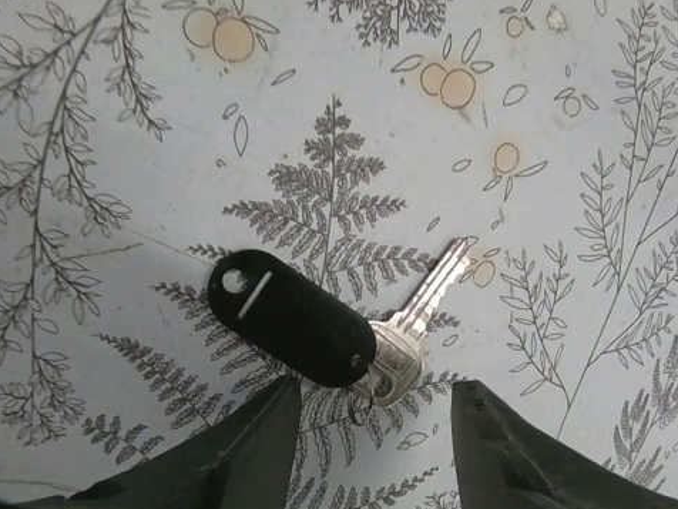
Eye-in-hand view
[INFO] the dark key located at (274, 307) aperture needed: 0.02 meters
[INFO] the dark key located at (274, 307) real-world length: 0.05 meters
[INFO] measured distance the plain silver key located at (398, 367) to the dark key located at (274, 307): 0.04 meters
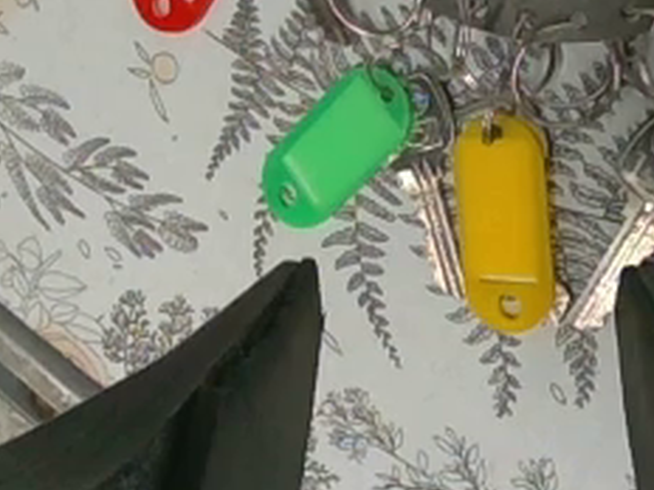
[INFO] the green key located at (362, 119) aperture needed: 0.02 meters
[INFO] the yellow key located at (500, 161) real-world length: 0.05 meters
[INFO] measured distance the yellow key located at (500, 161) to the green key located at (362, 119): 0.04 meters
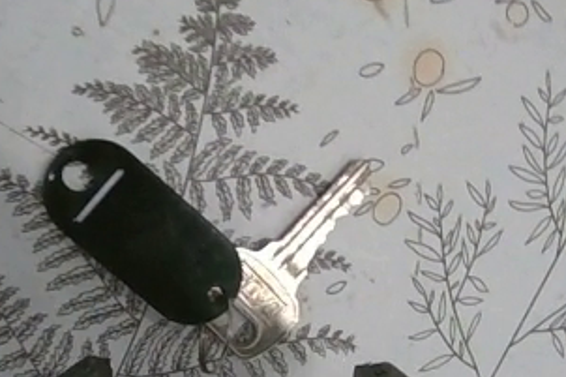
[INFO] measured distance the plain silver key located at (265, 304) to the dark key located at (105, 199): 0.04 meters
